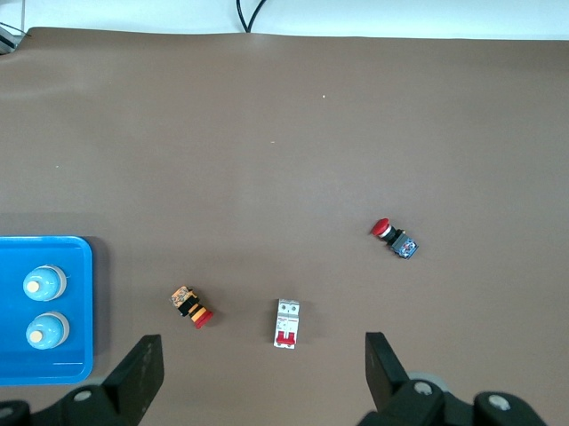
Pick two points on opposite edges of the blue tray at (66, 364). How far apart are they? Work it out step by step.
Physical size ≈ 26.3 cm
Edge pixels: (46, 236), (46, 383)
Apparent size = 383 − 236 = 147 px
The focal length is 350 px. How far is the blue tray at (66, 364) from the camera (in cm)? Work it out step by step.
Distance = focal length × physical size / apparent size = 350 × 26.3 / 147 = 62.6 cm
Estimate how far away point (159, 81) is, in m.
0.635
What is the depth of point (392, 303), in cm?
63.3
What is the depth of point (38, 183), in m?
0.632
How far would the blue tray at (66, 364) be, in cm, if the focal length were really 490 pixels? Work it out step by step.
Distance = focal length × physical size / apparent size = 490 × 26.3 / 147 = 87.7 cm
